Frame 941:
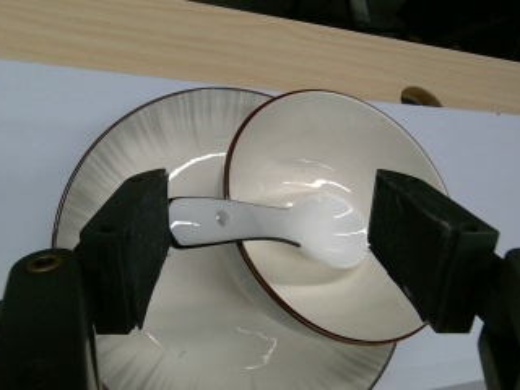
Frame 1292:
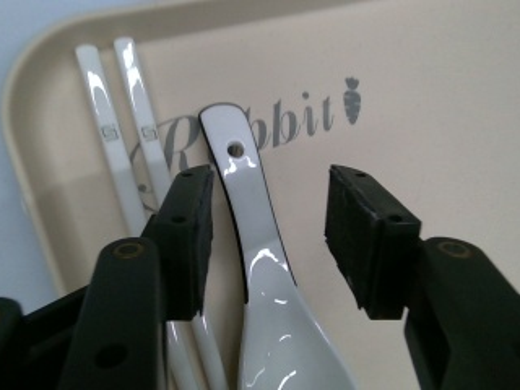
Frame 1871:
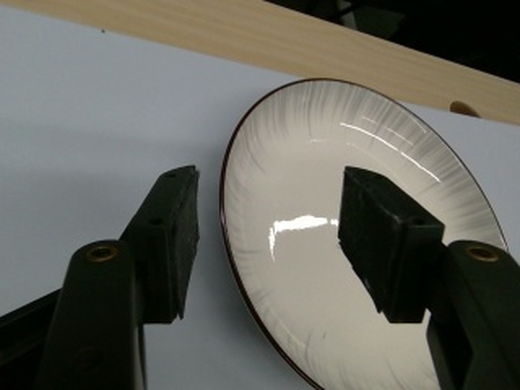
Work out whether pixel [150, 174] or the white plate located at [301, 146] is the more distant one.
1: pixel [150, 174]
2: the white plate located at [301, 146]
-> 2
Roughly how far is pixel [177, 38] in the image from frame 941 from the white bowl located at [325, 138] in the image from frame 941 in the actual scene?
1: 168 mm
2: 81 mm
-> 1
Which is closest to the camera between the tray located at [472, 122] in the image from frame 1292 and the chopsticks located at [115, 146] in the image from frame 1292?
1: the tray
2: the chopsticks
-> 2
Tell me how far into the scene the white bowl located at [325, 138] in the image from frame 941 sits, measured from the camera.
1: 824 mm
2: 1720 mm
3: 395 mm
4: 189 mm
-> 4
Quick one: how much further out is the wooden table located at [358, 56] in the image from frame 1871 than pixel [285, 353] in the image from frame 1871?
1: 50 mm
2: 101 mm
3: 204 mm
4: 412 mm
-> 3
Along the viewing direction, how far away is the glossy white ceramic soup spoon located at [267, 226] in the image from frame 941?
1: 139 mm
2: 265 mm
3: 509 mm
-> 1
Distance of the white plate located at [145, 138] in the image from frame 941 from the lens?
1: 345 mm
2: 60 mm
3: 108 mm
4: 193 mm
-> 4
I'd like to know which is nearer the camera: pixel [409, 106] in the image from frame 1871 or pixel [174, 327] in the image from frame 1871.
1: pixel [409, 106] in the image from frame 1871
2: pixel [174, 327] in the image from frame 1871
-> 2
